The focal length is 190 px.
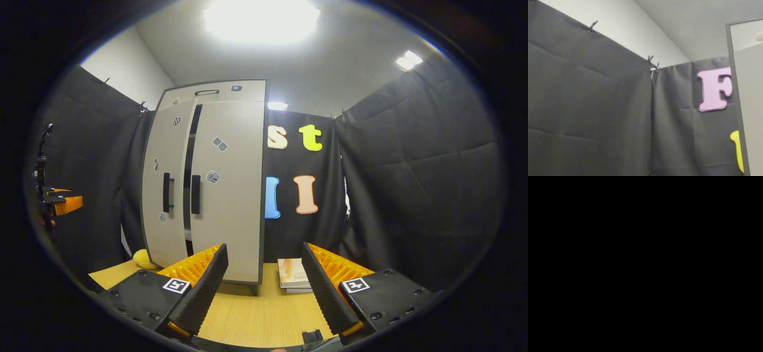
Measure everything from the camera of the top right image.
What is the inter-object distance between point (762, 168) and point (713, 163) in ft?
1.927

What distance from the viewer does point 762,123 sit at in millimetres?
401

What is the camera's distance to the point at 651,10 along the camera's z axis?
2474mm

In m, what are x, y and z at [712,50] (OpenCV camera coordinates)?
(1.168, -0.816, 3.217)

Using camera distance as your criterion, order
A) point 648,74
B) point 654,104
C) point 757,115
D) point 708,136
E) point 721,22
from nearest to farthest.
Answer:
1. point 757,115
2. point 708,136
3. point 654,104
4. point 648,74
5. point 721,22

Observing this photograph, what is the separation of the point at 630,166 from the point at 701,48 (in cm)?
283.3

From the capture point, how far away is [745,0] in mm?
1958

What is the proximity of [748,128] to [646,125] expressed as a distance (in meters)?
0.862

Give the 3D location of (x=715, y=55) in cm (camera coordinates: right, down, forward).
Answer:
(128.4, -74.6, 331.9)

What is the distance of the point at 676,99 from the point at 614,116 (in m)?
0.454

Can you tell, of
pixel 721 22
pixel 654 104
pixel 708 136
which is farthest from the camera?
pixel 721 22

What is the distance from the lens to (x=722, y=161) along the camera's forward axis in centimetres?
86.1

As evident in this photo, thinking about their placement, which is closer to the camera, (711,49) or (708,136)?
(708,136)

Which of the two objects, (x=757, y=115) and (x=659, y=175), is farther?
(x=659, y=175)

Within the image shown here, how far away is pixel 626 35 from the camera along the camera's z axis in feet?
6.639

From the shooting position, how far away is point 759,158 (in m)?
0.369

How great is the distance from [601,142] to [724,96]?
31.29 inches

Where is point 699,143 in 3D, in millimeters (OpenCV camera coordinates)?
(306, 368, 994)

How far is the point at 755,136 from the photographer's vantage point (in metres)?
0.402

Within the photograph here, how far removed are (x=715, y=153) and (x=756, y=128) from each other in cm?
58.9

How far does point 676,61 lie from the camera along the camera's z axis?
9.753ft

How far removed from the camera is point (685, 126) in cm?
110.2

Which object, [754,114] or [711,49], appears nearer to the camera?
[754,114]
